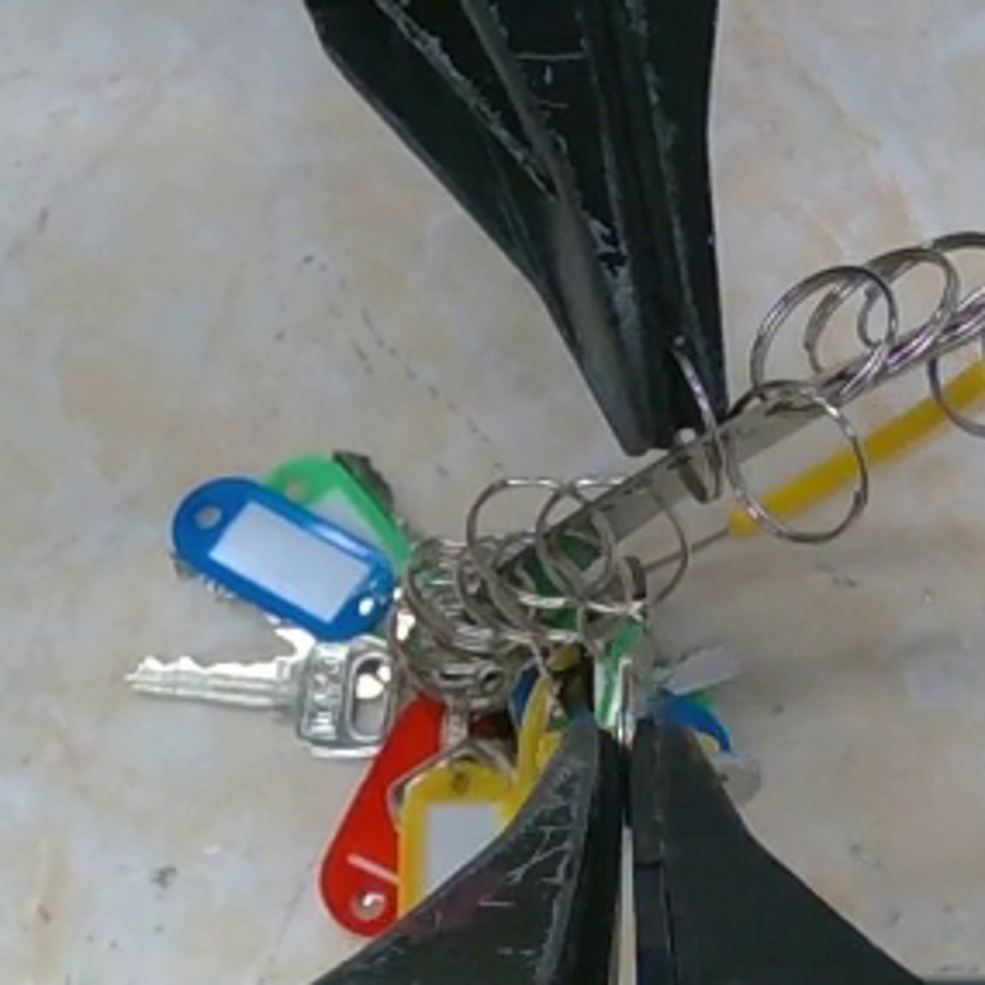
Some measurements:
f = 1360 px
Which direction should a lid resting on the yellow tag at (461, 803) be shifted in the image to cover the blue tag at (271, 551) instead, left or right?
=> Left
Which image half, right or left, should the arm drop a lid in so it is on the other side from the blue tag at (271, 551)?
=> Right
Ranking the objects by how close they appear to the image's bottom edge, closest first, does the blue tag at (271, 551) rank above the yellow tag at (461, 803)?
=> No
